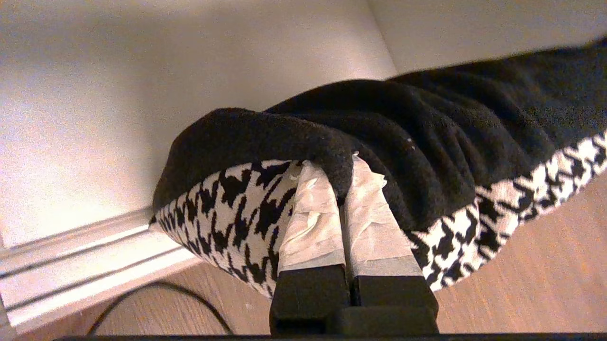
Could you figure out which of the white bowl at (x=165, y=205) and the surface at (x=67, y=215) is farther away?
No white bowl in view.
